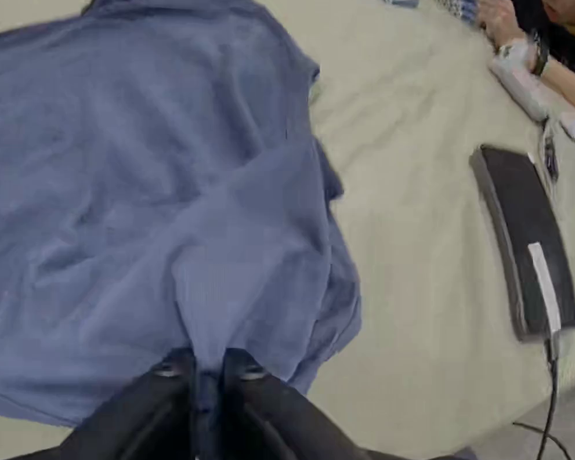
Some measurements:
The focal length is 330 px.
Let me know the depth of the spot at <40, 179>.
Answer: Roughly 193 mm.
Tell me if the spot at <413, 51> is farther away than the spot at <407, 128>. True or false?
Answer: True.
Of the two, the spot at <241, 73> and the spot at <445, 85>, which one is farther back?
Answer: The spot at <445, 85>.
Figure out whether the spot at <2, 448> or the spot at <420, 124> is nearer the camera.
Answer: The spot at <2, 448>.
